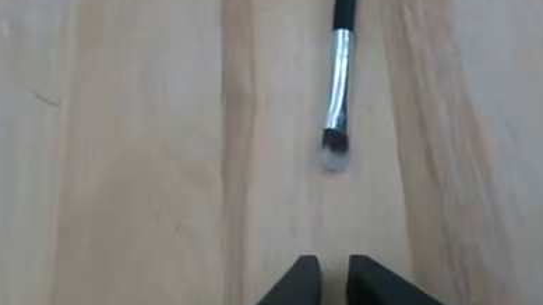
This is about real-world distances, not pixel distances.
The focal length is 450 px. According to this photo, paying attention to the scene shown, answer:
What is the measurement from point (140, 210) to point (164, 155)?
0.017 meters

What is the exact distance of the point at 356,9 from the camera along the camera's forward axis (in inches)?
5.50

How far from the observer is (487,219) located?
0.364 feet

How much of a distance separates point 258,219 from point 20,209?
2.68 inches

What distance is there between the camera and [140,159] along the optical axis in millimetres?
129

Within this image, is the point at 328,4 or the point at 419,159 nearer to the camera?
the point at 419,159

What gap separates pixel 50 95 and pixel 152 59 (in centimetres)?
3.3

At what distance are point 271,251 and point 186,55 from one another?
66 mm

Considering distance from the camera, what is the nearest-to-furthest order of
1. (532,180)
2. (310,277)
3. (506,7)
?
(310,277) → (532,180) → (506,7)

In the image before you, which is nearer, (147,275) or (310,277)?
(310,277)

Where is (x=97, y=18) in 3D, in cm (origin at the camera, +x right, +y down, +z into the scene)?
(-5.6, -4.3, 15.1)

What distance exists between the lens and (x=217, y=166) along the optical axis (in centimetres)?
12.5

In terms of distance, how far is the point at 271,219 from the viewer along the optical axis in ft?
0.386

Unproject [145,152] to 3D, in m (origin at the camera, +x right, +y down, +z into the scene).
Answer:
(-0.036, 0.000, 0.130)

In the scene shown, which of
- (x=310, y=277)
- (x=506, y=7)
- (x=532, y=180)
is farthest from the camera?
(x=506, y=7)

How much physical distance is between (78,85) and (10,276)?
0.059m

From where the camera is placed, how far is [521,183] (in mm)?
113

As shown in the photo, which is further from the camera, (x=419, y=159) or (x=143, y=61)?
(x=143, y=61)

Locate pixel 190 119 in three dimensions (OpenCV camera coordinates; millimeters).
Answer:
(-23, -9, 132)

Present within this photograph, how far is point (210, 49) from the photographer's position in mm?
141

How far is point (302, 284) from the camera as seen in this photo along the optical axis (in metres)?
0.086

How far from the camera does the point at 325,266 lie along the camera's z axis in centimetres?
11.1

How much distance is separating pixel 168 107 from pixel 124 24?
3.5 centimetres
